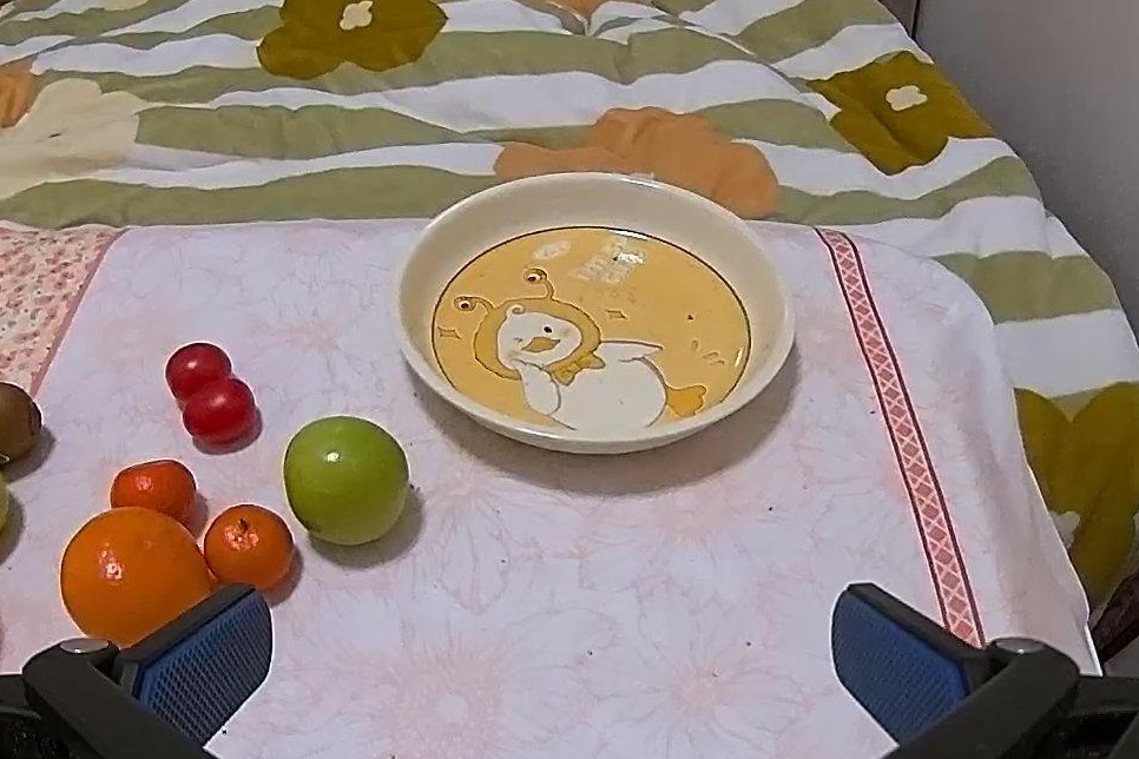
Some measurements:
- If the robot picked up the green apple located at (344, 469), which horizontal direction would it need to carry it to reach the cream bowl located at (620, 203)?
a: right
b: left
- a: right
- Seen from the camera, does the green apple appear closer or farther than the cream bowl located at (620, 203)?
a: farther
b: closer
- b: closer
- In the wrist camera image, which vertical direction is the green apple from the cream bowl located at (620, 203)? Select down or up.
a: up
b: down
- b: down
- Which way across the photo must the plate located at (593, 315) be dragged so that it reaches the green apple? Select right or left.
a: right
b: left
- b: left
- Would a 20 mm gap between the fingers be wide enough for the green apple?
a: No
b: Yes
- a: No
